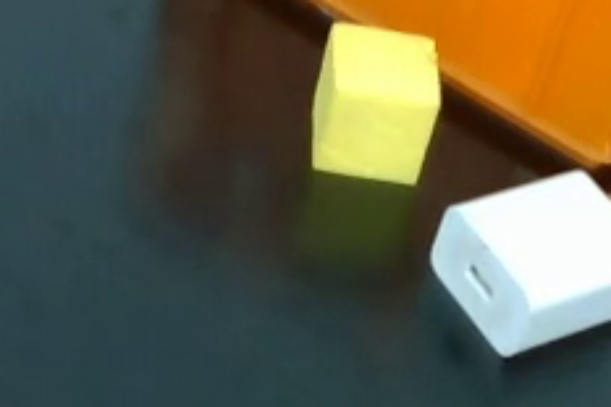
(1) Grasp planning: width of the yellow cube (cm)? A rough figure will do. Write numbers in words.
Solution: Four centimetres.
